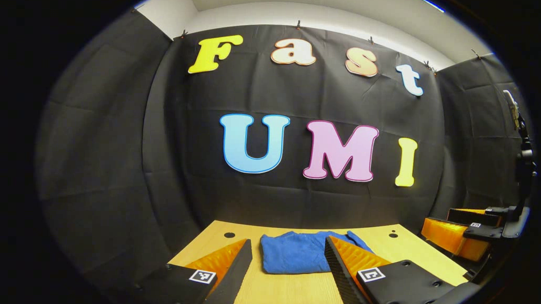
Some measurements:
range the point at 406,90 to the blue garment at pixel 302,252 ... 110.9 centimeters.
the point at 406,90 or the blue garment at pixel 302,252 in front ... The blue garment at pixel 302,252.
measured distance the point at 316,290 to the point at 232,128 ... 79.8 centimeters.
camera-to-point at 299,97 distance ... 75.6 centimeters.
